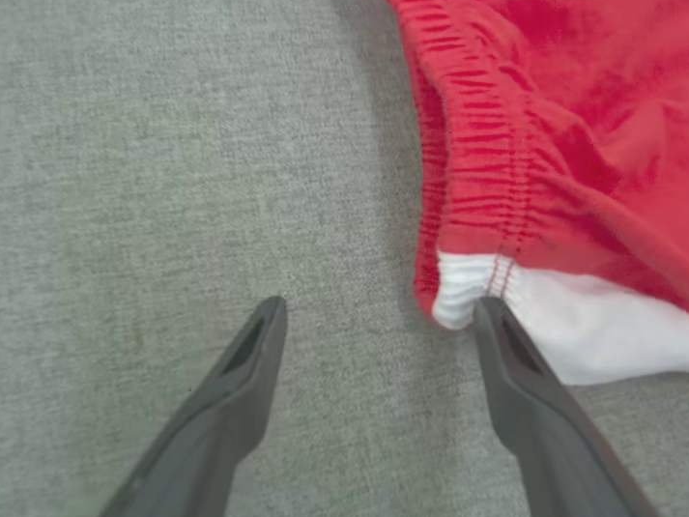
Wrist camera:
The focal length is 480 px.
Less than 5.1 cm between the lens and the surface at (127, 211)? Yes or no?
no

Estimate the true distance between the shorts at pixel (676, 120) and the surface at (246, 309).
13.3 cm

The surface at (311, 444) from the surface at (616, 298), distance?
7.9 cm

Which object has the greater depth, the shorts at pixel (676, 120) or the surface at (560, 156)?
the shorts at pixel (676, 120)

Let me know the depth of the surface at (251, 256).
11.2 cm

